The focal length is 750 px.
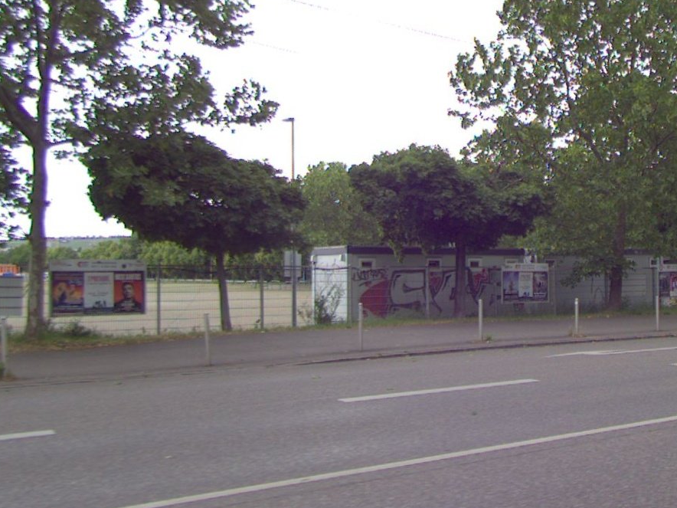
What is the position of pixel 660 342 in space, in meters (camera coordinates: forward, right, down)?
(14.39, 6.45, 1.70)

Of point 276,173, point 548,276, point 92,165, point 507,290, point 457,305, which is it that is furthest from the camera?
point 548,276

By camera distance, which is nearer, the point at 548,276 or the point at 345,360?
the point at 345,360

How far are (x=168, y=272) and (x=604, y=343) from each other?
1002 cm

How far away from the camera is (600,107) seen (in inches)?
846

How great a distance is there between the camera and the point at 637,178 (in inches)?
783

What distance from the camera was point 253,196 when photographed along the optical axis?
17.9 metres

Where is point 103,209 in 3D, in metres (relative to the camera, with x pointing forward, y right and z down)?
(17.92, -5.20, -0.95)

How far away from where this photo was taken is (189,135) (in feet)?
61.6

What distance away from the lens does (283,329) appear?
664 inches

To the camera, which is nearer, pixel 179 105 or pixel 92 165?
pixel 179 105

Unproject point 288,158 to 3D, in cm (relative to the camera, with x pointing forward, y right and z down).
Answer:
(2157, -134, -258)

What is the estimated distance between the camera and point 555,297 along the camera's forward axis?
24.3 metres

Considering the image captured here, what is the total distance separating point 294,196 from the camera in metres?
18.9

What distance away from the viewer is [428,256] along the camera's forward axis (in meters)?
25.3

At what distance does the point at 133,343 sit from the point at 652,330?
11930 millimetres

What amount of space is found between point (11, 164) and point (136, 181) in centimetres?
233

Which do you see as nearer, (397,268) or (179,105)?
(179,105)

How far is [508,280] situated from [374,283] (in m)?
4.20

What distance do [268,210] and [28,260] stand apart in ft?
16.5

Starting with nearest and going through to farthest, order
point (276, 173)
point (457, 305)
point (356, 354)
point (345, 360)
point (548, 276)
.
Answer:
point (345, 360)
point (356, 354)
point (276, 173)
point (457, 305)
point (548, 276)

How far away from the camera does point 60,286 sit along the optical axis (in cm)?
1712

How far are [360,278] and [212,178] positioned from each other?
7929 millimetres
